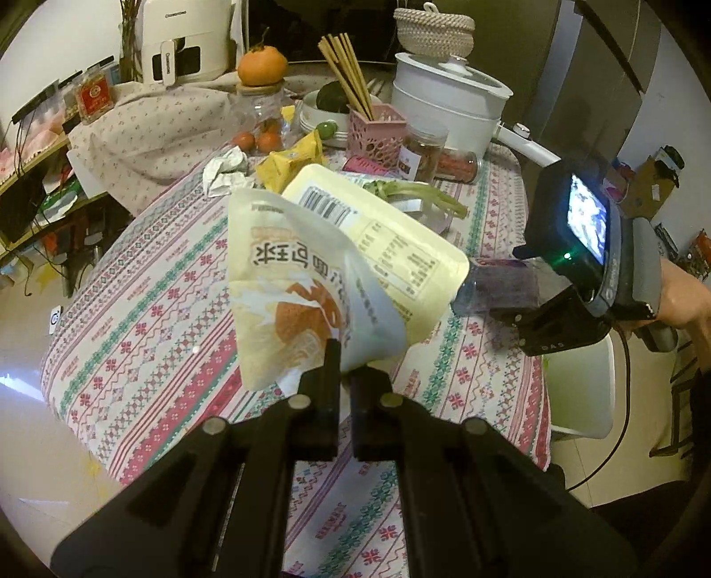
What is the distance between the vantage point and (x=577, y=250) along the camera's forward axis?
114 mm

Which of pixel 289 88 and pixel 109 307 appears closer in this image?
pixel 109 307

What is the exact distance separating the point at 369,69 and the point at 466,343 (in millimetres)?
689

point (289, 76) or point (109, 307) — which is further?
point (289, 76)

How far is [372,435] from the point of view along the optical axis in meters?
0.07

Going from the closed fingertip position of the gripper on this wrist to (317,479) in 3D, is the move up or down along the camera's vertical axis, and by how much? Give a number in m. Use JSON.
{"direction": "down", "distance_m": 0.124}

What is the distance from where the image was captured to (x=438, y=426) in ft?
0.22

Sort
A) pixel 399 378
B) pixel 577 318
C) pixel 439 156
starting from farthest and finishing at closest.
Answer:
1. pixel 439 156
2. pixel 399 378
3. pixel 577 318

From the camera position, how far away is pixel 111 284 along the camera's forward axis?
10.01 inches

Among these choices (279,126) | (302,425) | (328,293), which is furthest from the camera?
(279,126)

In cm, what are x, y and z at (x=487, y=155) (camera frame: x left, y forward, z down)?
(-32.0, 50.4, -27.6)

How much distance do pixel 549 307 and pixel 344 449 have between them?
0.21 meters

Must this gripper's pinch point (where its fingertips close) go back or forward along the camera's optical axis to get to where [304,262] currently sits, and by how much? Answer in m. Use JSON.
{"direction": "back", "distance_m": 0.026}

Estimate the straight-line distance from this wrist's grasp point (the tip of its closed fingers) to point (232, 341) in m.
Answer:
0.15

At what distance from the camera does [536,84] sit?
1.311ft

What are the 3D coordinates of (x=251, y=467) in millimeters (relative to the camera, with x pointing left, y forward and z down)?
(22, 50, 44)

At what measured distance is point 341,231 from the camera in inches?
4.27

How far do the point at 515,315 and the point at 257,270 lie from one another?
226 millimetres

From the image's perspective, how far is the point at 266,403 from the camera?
0.21 meters

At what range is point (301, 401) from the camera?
0.08m

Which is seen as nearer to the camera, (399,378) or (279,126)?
(399,378)

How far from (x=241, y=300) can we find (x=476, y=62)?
0.87 meters

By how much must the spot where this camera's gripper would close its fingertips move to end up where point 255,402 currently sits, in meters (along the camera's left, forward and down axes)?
(0.076, 0.079, 0.071)

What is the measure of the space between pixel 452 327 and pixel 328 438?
0.23m

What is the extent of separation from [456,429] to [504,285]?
221 millimetres

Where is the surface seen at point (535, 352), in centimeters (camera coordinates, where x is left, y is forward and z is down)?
(-15.7, 17.9, 6.0)

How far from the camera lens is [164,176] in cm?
54.5
